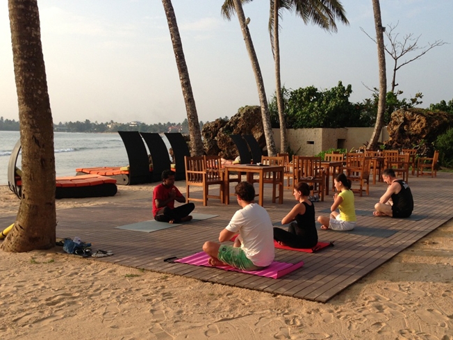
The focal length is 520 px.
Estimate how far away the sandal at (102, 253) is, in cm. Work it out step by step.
Edge pixels: (91, 253), (113, 253)
Real size ≈ 25.9 cm
Size in the image = 113 − 91 = 22 px
Depth = focal length × real size ÷ size in the image = 520 × 25.9 ÷ 22 = 612.2 cm
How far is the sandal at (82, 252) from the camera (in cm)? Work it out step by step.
Edge pixels: (73, 253), (92, 253)
Real size ≈ 22.8 cm
Size in the image = 92 − 73 = 19 px
Depth = focal length × real size ÷ size in the image = 520 × 22.8 ÷ 19 = 624.0 cm
